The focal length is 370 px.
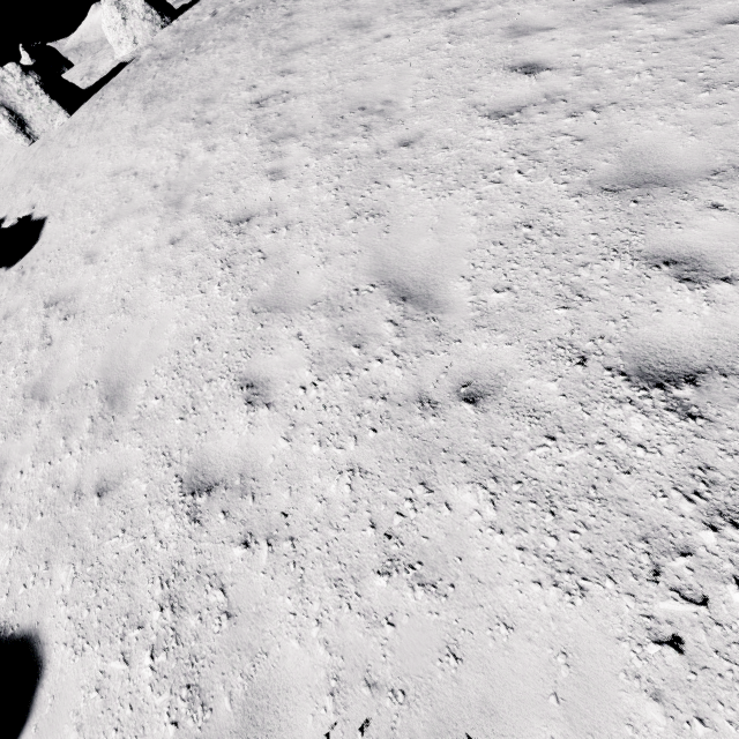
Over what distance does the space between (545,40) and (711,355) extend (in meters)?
5.68

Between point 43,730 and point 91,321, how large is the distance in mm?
5160

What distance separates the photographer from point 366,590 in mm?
2715

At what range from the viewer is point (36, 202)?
1040 centimetres

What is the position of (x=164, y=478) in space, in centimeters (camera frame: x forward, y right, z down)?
(391, -217, 116)

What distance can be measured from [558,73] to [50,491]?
28.0 feet

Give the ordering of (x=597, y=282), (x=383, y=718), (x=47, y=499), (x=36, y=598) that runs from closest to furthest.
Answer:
1. (x=383, y=718)
2. (x=597, y=282)
3. (x=36, y=598)
4. (x=47, y=499)

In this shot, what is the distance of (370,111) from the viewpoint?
627 cm

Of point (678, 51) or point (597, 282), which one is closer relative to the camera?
point (597, 282)

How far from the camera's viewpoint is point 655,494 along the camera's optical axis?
2.41 m

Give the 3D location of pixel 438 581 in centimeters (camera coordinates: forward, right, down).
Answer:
(258, 48, 148)

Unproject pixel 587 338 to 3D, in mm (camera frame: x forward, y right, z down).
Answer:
(3072, 1810, -254)

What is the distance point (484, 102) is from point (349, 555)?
6.07 meters

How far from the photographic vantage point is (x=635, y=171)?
12.4 feet

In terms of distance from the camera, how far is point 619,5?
18.1 feet

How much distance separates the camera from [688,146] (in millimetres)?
3746

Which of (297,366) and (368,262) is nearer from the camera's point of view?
(297,366)

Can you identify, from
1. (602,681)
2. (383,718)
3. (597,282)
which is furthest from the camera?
(597,282)

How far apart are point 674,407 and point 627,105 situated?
3860mm

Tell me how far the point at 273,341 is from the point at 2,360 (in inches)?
229

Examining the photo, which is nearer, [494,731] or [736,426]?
[494,731]

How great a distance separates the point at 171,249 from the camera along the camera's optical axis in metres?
6.25

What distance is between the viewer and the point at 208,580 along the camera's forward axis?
126 inches
